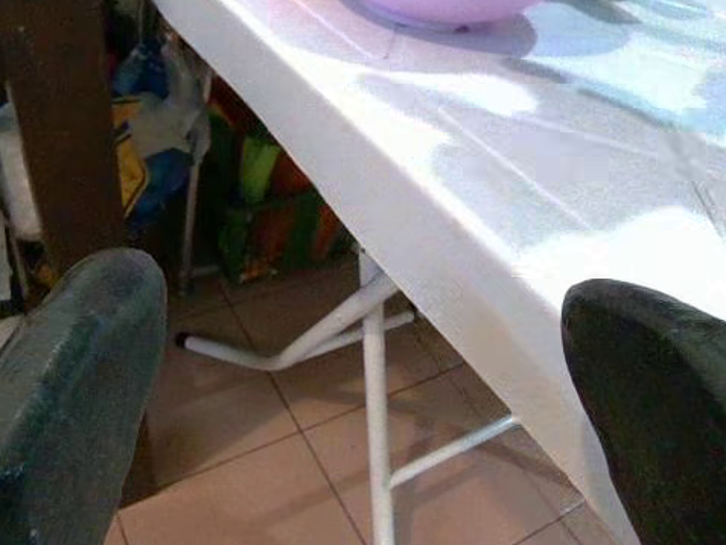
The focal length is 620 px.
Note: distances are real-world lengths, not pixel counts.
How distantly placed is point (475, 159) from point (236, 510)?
0.749 metres

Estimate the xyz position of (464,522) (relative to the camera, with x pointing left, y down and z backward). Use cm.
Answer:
(-13.9, 34.6, -87.3)

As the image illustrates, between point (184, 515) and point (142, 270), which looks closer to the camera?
point (142, 270)

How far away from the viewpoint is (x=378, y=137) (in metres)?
0.207

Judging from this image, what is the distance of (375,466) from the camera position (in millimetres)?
707

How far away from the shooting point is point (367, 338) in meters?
0.680

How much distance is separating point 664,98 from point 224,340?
33.28 inches

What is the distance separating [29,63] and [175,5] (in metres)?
0.106

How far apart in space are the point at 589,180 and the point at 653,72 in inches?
4.55

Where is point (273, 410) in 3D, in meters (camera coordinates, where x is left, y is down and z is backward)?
(0.137, 0.209, -0.936)

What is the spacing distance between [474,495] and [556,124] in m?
0.770

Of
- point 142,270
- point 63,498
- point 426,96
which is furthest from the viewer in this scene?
point 426,96

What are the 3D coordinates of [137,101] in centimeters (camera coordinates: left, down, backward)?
(29.8, -22.6, -79.3)

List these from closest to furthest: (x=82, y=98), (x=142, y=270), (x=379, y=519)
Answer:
(x=142, y=270)
(x=82, y=98)
(x=379, y=519)

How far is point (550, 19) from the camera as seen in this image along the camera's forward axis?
320 millimetres

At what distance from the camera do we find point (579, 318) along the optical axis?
0.098m

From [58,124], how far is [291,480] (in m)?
0.622

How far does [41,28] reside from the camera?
0.349 m

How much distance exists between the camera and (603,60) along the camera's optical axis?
0.287 m

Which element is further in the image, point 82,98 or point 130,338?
point 82,98

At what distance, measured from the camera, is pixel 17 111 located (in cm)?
37.6

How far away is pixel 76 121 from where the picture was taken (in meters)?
0.400
